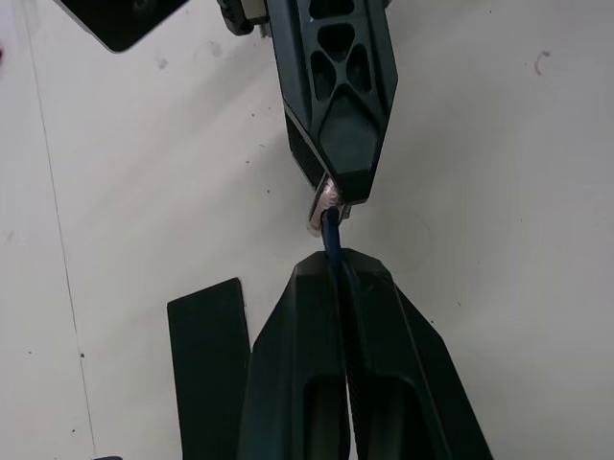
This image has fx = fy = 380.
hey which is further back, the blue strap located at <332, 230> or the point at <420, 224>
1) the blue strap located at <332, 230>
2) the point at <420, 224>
2
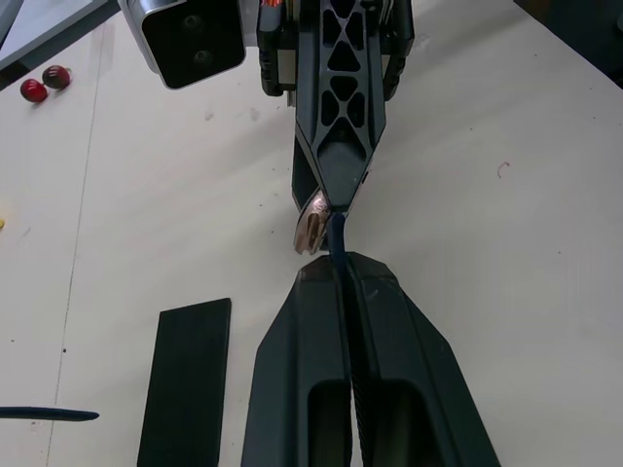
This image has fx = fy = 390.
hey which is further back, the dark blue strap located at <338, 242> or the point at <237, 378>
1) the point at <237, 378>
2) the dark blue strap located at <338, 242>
1
